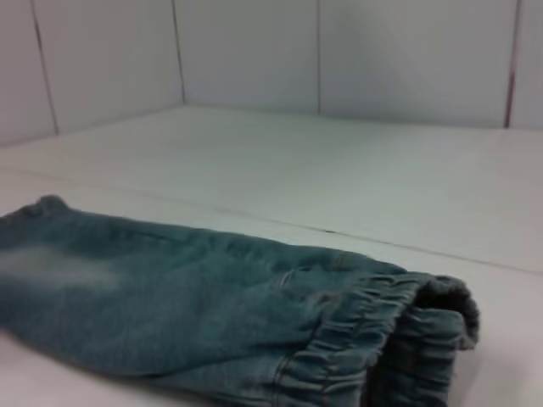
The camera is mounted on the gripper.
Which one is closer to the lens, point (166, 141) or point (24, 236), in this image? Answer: point (24, 236)
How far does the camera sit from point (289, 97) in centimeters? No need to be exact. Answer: 115 cm
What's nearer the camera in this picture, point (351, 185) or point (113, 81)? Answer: point (351, 185)
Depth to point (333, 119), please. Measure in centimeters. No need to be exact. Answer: 110 cm
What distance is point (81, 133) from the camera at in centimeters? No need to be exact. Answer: 105 cm
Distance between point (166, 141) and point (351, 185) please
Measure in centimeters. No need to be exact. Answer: 42 cm
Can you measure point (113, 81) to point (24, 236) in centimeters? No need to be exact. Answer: 64 cm
